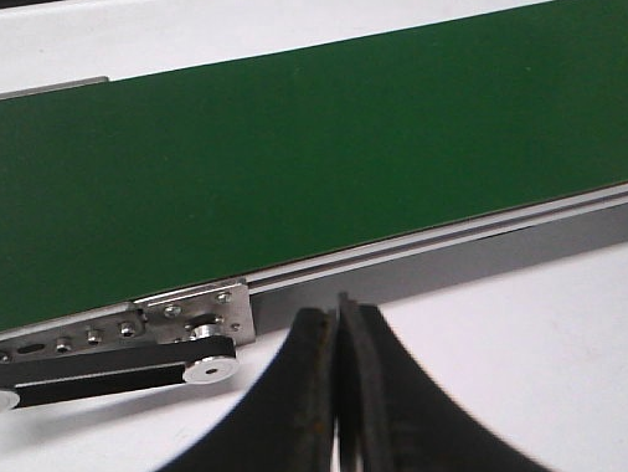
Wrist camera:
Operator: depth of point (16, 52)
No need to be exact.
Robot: Somewhere near 0.49 m.
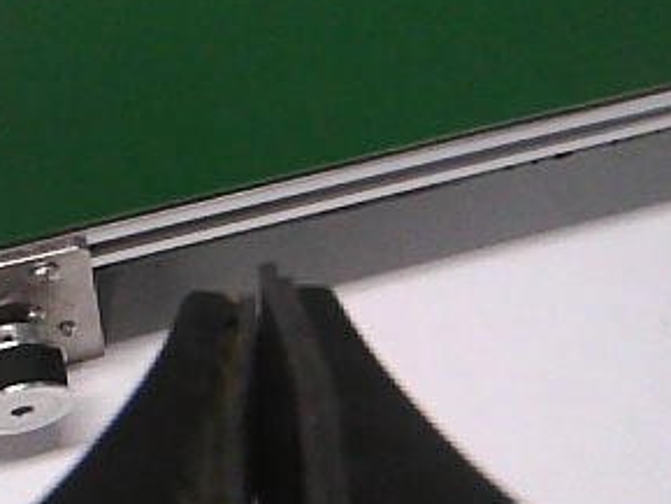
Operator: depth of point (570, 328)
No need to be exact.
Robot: Somewhere near 0.37 m.
